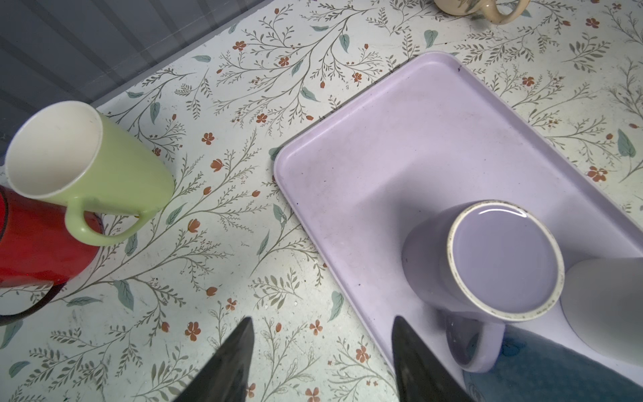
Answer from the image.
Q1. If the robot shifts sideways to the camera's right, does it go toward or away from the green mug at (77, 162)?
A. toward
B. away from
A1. B. away from

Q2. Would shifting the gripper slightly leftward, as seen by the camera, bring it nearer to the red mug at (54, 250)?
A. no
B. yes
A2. B. yes

